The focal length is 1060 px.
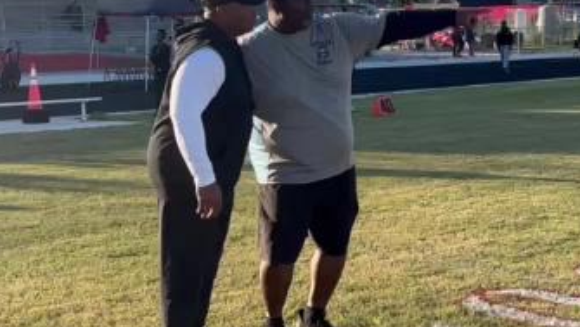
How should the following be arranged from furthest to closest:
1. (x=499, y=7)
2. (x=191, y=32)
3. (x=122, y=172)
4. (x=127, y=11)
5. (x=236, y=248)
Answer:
(x=499, y=7) → (x=127, y=11) → (x=122, y=172) → (x=236, y=248) → (x=191, y=32)

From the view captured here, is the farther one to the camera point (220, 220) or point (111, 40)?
point (111, 40)

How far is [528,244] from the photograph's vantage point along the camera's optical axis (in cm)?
688

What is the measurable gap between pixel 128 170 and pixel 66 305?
5500 millimetres

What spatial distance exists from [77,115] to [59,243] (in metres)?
11.6

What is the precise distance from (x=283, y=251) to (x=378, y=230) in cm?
286

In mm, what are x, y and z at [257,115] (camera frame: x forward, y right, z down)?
(4864, -149, -221)

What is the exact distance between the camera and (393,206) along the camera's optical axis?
8610 millimetres

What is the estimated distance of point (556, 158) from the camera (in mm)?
10944

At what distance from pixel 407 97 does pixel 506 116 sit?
17.2 ft

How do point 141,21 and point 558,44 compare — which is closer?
point 141,21

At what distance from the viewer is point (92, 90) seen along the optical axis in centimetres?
2520

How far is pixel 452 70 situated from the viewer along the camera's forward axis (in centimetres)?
3091

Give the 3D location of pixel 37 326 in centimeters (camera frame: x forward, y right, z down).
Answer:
(561, -130, 84)

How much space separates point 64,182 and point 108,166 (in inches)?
44.1

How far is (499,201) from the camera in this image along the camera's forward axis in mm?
8529

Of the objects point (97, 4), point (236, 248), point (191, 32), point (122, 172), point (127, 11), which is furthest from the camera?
point (97, 4)

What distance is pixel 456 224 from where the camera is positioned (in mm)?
7747

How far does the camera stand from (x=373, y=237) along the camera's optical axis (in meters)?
7.43

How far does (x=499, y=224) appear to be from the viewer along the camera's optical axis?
7.62 metres

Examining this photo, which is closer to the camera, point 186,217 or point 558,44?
point 186,217

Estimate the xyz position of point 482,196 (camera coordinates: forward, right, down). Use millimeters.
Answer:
(8842, 1619, 278)

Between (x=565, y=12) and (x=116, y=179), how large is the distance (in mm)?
44010
